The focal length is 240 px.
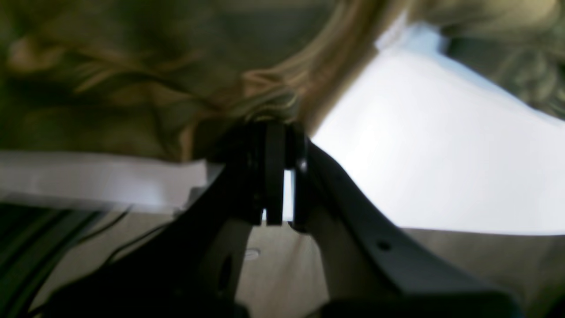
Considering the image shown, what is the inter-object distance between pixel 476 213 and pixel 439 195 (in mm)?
34

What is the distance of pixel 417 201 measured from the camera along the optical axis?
15.8 centimetres

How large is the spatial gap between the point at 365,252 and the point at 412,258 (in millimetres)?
10

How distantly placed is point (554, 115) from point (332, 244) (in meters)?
0.180

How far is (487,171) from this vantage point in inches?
6.17

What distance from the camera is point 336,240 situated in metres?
0.069

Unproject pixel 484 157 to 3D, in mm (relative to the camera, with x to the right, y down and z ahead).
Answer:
(129, -1, 154)

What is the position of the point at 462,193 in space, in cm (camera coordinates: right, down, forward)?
(12.0, 2.3, 16.0)

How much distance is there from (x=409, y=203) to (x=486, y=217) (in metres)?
0.061

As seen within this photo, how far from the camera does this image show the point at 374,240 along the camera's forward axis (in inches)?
2.27

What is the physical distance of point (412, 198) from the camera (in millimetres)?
158

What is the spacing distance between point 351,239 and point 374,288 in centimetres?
1.2

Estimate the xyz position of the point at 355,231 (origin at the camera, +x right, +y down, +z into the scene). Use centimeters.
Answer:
(1.8, 1.8, 6.0)

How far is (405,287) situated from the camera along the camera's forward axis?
4.6 cm

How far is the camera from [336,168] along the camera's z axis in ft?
0.280

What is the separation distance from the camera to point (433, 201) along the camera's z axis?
16.0 cm

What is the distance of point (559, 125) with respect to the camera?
0.496 ft
